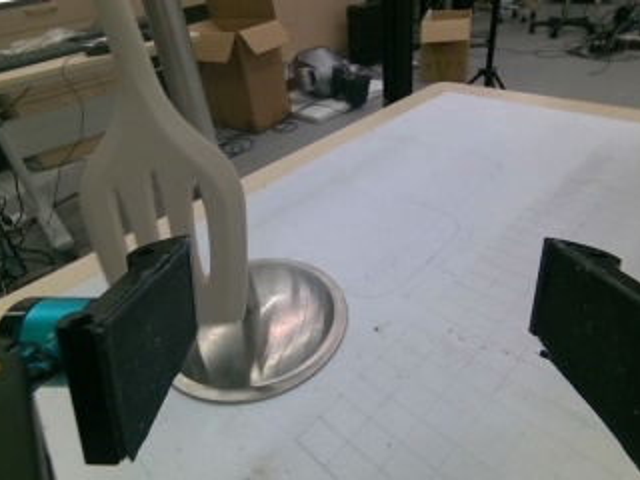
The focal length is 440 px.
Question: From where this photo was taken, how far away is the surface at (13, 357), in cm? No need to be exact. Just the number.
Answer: 6

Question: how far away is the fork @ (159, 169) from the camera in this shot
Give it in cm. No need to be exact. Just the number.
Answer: 18

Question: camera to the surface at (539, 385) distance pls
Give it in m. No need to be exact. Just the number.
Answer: 0.27

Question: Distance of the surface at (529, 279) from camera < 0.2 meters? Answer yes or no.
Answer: no

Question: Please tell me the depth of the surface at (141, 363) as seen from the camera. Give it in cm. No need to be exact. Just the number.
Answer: 7

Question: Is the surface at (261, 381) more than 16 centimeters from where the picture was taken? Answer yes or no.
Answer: yes

